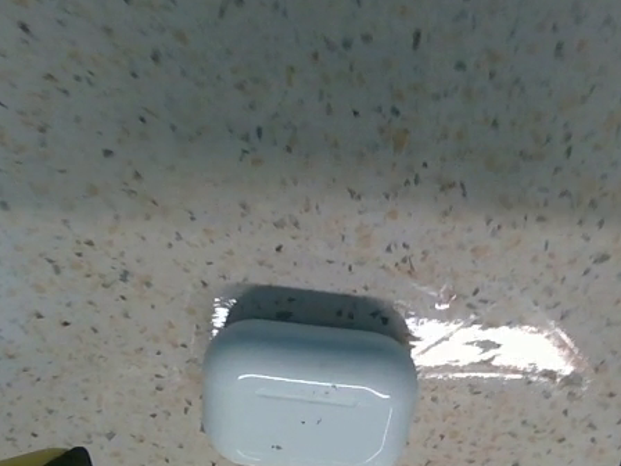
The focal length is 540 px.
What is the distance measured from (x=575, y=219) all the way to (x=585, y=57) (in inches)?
1.61

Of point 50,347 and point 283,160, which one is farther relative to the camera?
point 50,347

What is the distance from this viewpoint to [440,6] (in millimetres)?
134

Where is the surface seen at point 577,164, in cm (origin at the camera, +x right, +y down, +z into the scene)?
(7.0, -1.8, 13.9)

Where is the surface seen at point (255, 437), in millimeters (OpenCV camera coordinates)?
(-15, 56, 146)

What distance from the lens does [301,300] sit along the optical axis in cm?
15.6

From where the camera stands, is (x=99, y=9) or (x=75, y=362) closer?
(x=99, y=9)

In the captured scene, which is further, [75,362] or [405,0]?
[75,362]

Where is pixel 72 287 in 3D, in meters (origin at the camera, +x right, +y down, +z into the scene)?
(-0.070, 0.016, 0.163)

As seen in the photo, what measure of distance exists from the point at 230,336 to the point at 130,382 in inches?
1.75

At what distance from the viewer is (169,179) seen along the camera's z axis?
15.2 cm

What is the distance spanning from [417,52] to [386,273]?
5.9 centimetres

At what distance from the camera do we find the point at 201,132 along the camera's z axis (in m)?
0.147

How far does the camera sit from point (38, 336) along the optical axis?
0.168 m

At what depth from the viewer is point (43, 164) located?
0.154 metres

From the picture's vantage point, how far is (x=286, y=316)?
158 millimetres

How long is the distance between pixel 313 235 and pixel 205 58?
53mm

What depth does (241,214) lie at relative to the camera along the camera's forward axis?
152 millimetres

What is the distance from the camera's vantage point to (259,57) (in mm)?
141

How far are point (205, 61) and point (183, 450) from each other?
118mm

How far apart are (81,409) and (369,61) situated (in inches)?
5.39
